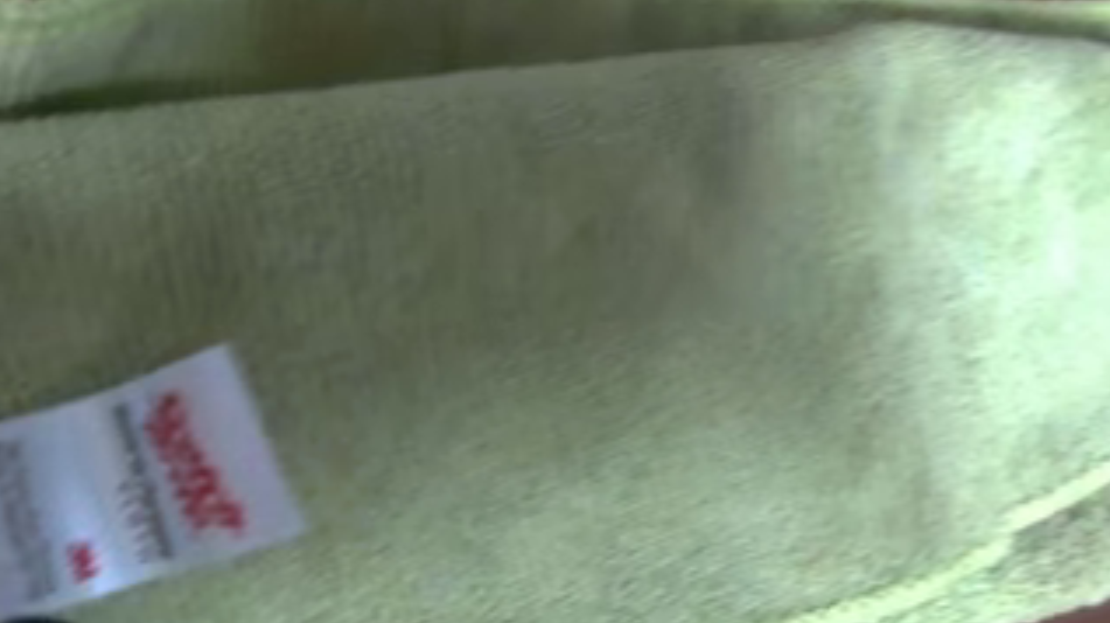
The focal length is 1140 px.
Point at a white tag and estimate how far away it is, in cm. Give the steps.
Pixel: (103, 491)
Edges: (79, 400), (139, 583)
Size in pixels = √((139 - 79)² + (583 - 400)²) = 193 px
Physical size ≈ 2.0 cm
Distance from the camera = focal length · physical size / size in pixels = 1140 · 2.0 / 193 = 11.8 cm
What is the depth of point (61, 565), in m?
0.117
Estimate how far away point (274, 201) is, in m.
0.133
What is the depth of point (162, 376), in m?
0.118
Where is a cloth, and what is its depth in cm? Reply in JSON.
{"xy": [810, 316], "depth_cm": 16.5}
